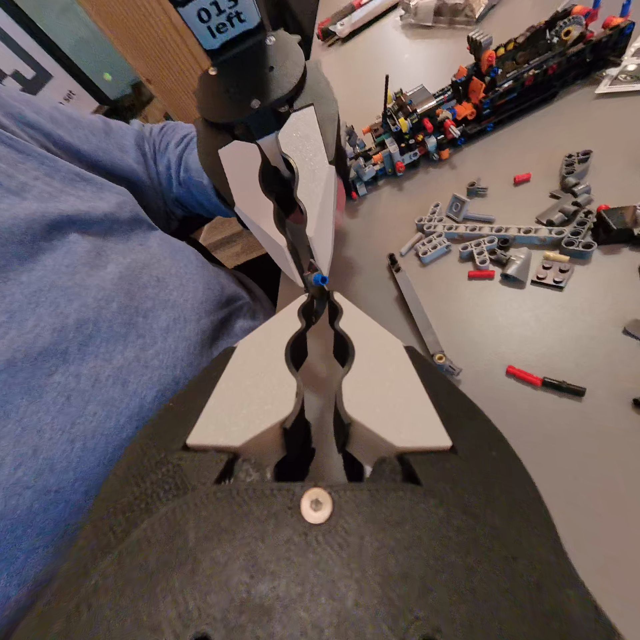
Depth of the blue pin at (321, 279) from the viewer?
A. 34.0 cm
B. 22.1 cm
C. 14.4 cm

C. 14.4 cm

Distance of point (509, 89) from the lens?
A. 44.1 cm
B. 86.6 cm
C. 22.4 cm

C. 22.4 cm

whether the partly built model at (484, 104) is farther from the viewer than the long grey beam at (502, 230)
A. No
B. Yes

B. Yes

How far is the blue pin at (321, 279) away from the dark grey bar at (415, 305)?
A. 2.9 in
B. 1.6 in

A. 2.9 in

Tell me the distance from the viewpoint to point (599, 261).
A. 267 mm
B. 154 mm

B. 154 mm

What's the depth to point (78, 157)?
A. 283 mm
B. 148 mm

A. 283 mm

